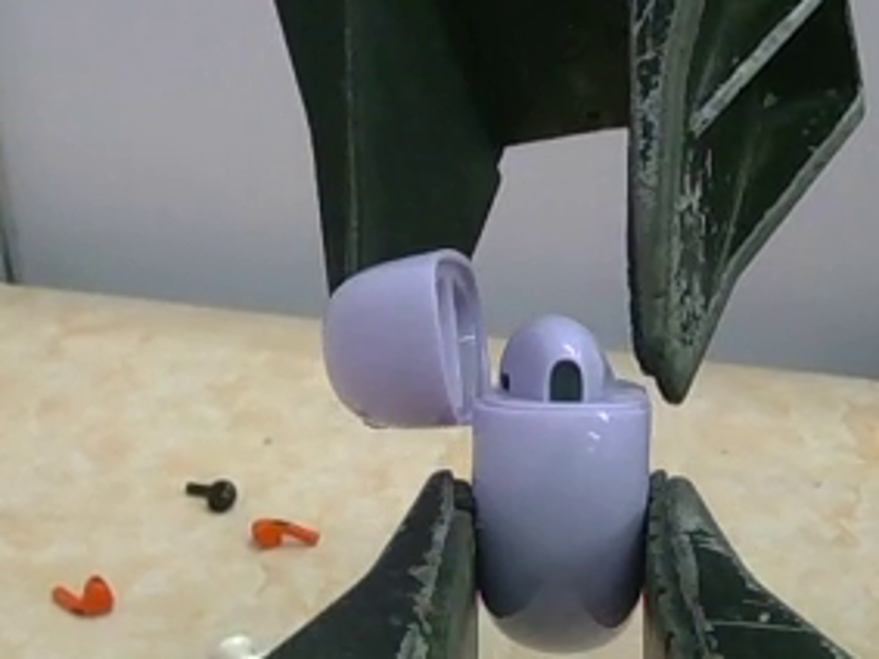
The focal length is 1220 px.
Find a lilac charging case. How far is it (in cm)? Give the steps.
Location: (560, 427)
Edge pixels: (399, 263), (636, 601)
Span in pixels = √((636 − 399)² + (601 − 263)²) = 413 px
True span ≈ 4.6 cm
Distance = focal length × true span / span in pixels = 1220 × 4.6 / 413 = 13.6 cm
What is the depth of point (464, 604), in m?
0.119
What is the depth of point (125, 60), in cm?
86.1
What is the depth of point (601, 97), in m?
0.220
